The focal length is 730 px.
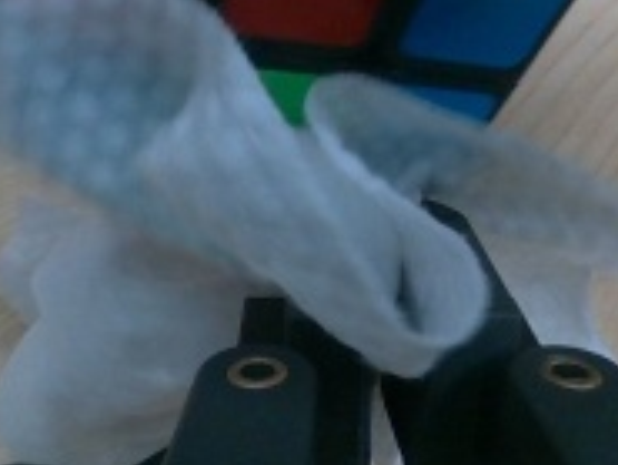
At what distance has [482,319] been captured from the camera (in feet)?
0.26

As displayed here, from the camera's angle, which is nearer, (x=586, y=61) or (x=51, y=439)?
(x=51, y=439)

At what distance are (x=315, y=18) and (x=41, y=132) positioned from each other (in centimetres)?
2.9

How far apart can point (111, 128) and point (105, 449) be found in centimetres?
6.6

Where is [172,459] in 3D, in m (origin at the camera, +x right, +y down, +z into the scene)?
(-0.011, 0.019, 0.060)

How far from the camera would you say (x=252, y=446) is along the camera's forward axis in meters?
0.06

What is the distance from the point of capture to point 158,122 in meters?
0.07

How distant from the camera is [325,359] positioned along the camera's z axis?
0.08m

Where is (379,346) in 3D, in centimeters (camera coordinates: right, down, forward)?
(0.8, 1.2, 8.0)

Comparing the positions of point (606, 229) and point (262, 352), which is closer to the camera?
point (262, 352)

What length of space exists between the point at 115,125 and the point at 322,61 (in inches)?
0.81

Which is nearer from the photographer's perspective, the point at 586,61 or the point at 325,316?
the point at 325,316

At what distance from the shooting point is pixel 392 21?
75mm

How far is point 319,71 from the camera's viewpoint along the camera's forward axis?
70 mm

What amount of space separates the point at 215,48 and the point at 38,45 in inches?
0.64

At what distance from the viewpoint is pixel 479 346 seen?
0.250ft

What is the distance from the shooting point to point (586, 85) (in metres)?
0.20

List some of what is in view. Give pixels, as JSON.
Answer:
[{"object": "crumpled white wet wipe", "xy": [265, 219]}]
